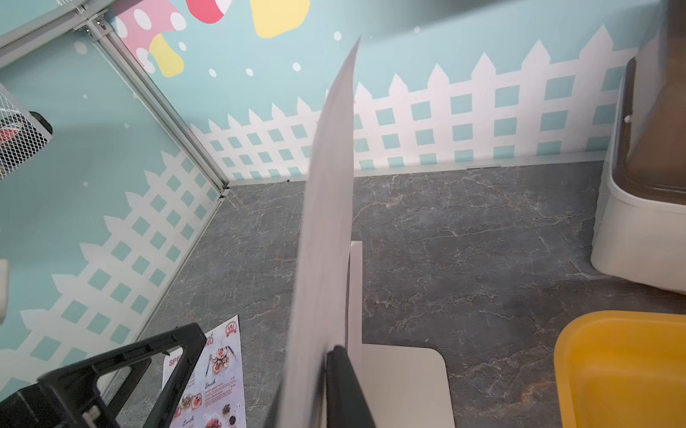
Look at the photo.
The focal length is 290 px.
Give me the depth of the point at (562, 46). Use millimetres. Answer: 391 millimetres
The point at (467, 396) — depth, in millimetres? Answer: 316 millimetres
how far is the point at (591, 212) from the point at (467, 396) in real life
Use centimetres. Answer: 27.1 centimetres
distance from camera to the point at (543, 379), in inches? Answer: 12.1 inches
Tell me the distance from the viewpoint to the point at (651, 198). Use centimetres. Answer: 24.7 centimetres
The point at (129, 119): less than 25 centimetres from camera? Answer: No
